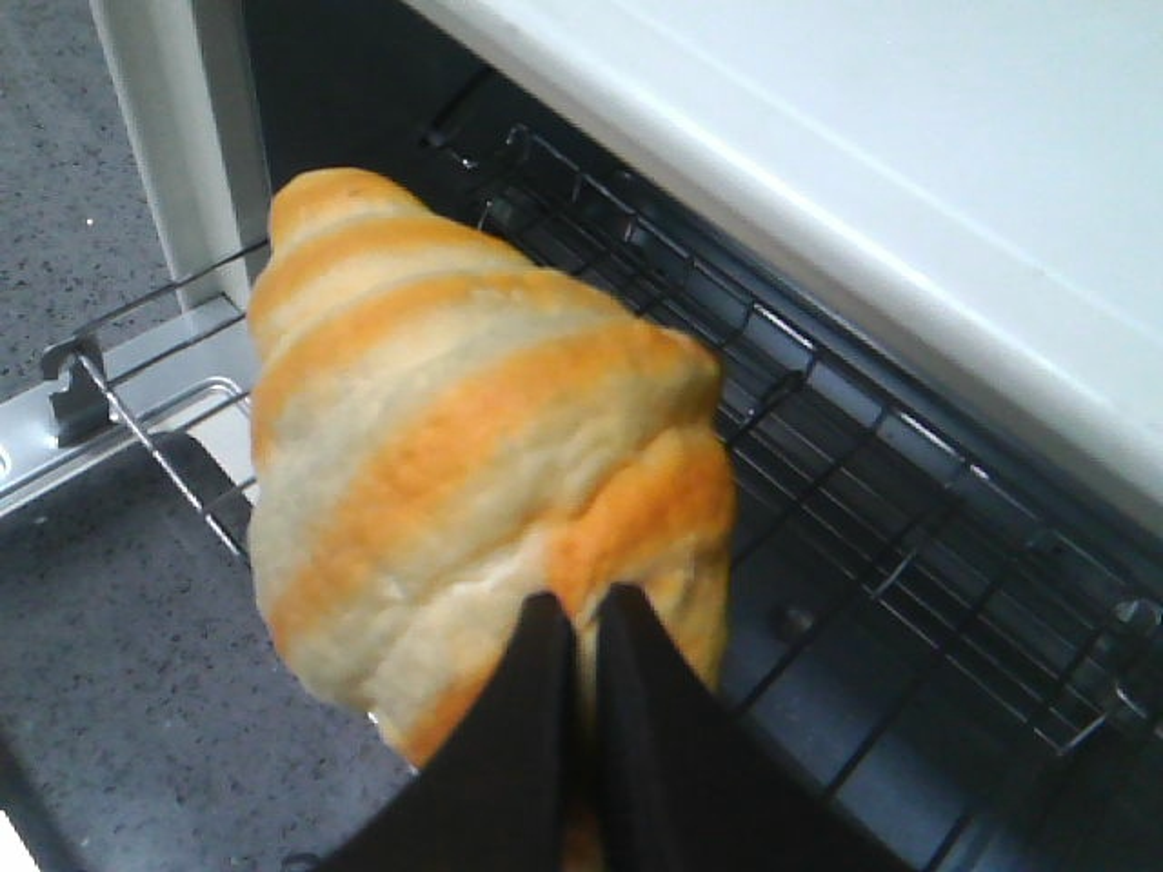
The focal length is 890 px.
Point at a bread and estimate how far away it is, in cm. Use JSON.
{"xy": [478, 436], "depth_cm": 10.6}
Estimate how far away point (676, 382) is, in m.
0.12
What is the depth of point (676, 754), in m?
0.08
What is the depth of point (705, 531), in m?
0.12
